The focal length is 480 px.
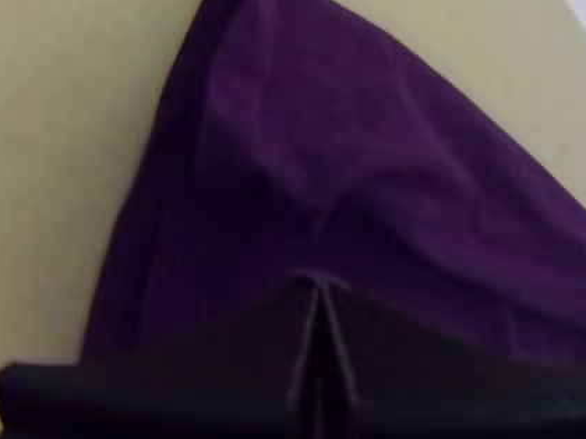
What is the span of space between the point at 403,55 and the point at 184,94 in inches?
4.68

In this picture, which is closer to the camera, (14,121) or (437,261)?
(14,121)

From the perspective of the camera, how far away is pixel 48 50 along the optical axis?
15.8 cm

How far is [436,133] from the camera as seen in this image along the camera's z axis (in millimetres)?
246

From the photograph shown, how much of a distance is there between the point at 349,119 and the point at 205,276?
9.6cm

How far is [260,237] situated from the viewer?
0.200 meters

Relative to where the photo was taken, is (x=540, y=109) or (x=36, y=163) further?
(x=540, y=109)

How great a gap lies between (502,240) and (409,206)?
79mm

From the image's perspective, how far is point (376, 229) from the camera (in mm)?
226

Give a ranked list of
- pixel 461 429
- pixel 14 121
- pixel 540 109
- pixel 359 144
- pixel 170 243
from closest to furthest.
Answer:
pixel 461 429 < pixel 14 121 < pixel 170 243 < pixel 359 144 < pixel 540 109

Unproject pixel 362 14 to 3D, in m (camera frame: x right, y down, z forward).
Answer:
(0.036, -0.108, 0.237)

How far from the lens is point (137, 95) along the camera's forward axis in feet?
0.585

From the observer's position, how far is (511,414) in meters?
0.039

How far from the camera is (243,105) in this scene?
191 millimetres

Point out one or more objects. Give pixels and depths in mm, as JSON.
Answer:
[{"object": "purple-looking shirt", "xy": [336, 120], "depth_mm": 215}]

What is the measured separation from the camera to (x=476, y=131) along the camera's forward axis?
25.6 cm

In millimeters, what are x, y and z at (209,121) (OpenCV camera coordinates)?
(-33, -38, 184)

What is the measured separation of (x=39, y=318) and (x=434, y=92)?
21.8 centimetres
